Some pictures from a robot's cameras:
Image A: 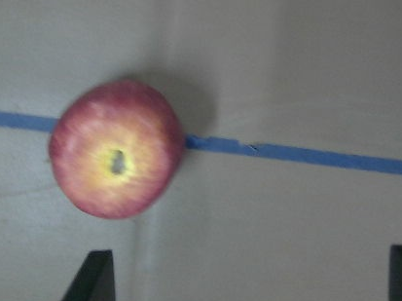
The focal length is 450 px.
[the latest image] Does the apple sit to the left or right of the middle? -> Left
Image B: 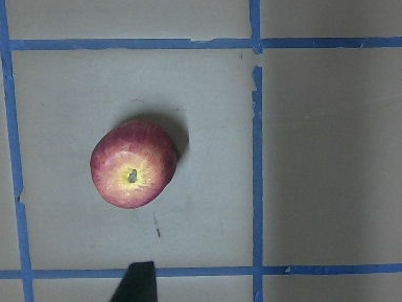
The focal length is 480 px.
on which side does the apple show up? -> Left
